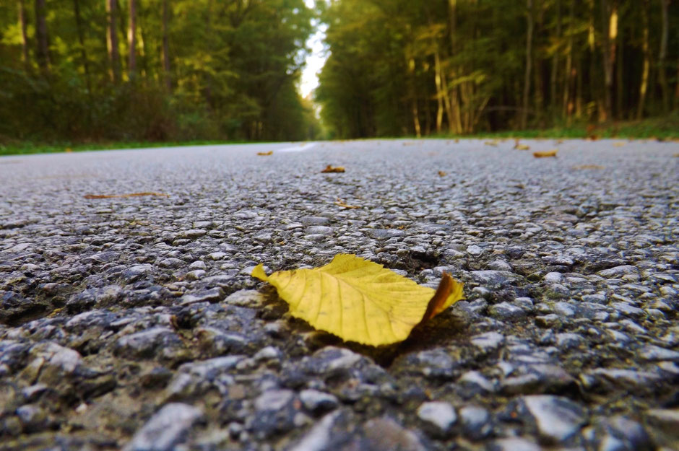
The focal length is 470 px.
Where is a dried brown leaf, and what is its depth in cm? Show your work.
Position in the image: (122, 195)
Edges: (84, 197), (168, 194)
Size in pixels = sqrt((168 - 84)^2 + (197 - 194)^2) = 84 px
Real size ≈ 6.4 cm
Depth = focal length * real size / size in pixels = 470 * 6.4 / 84 = 35.8 cm
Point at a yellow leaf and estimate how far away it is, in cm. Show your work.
Position in the image: (360, 299)
Edges: (252, 276), (463, 297)
Size in pixels = sqrt((463 - 252)^2 + (297 - 276)^2) = 212 px
Real size ≈ 6.8 cm
Depth = focal length * real size / size in pixels = 470 * 6.8 / 212 = 15.1 cm
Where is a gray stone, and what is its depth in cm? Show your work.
Position in the image: (555, 416)
Edges: (523, 401), (580, 427)
Size in pixels = sqrt((580 - 523)^2 + (427 - 401)^2) = 63 px
Real size ≈ 1.5 cm
Depth = focal length * real size / size in pixels = 470 * 1.5 / 63 = 11.2 cm
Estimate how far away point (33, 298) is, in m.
0.169
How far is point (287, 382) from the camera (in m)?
0.125
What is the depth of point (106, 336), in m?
0.144
